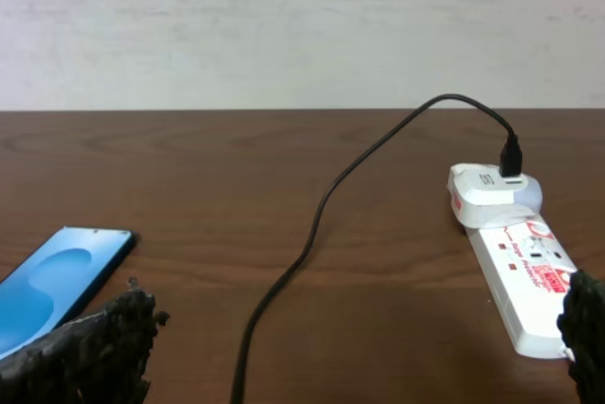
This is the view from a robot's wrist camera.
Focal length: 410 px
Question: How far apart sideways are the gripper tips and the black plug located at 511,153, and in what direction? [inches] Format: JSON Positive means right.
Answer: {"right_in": 5.2}

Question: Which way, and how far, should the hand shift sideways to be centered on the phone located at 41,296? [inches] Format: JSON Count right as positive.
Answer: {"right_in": -8.8}

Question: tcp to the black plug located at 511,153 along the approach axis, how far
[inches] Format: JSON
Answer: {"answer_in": 9.3}

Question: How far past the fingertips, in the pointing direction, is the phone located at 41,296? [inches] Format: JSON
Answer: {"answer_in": 6.4}

